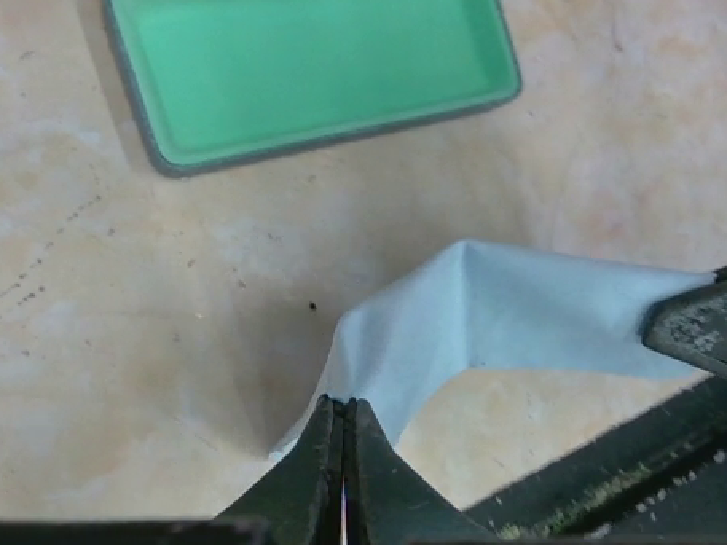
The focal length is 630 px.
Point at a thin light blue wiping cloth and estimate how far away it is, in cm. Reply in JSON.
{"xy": [485, 306], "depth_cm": 16.7}
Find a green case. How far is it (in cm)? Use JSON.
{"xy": [255, 54], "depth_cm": 23.4}
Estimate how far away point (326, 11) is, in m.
0.247
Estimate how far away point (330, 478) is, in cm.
9.7
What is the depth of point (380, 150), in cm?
25.6
